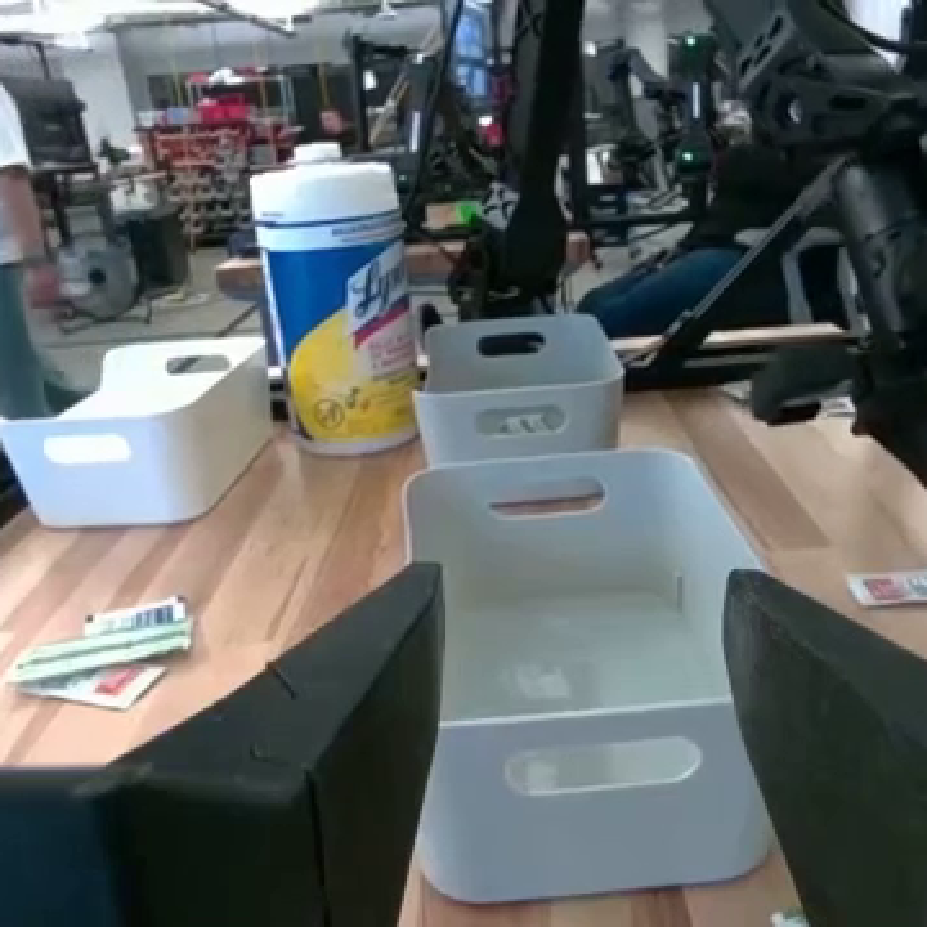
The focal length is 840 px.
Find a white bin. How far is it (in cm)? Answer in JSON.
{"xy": [148, 449], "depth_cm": 57.5}
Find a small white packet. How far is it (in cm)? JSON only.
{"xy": [915, 588], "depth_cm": 44.0}
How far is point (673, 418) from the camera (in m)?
0.719
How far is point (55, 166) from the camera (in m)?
4.179
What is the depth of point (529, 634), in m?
0.430
